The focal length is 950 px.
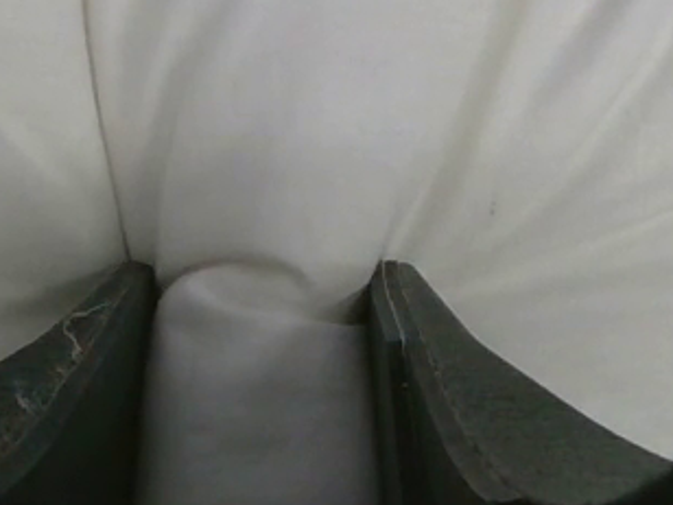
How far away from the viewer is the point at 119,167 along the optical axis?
150mm

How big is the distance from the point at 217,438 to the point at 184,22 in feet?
0.211

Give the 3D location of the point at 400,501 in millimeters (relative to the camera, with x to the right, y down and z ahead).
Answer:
(7, 26, 103)

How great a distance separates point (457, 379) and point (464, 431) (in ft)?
0.048

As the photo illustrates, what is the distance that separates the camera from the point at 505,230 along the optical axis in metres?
0.150

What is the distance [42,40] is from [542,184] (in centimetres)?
8.5

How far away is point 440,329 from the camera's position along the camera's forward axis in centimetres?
11.5

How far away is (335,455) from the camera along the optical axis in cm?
12.9

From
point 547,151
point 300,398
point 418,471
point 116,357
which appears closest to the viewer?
point 418,471

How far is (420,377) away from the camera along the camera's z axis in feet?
0.322

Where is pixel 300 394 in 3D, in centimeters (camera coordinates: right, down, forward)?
(-0.5, 1.9, 13.0)

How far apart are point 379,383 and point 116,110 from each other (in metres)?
0.063

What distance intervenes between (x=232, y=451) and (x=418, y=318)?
0.031m

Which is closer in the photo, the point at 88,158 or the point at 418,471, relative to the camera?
the point at 418,471

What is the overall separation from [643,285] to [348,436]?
2.20 inches

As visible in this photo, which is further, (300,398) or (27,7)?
(27,7)

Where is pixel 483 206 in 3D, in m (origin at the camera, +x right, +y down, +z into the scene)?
(0.023, -0.007, 0.149)

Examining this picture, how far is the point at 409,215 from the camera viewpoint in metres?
0.144

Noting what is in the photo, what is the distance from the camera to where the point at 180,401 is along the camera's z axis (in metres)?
0.128

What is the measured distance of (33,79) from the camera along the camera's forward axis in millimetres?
152

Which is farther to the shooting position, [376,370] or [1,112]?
[1,112]

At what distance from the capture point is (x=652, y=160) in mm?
155

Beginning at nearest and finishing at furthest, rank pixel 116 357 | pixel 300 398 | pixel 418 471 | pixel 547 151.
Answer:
pixel 418 471, pixel 116 357, pixel 300 398, pixel 547 151
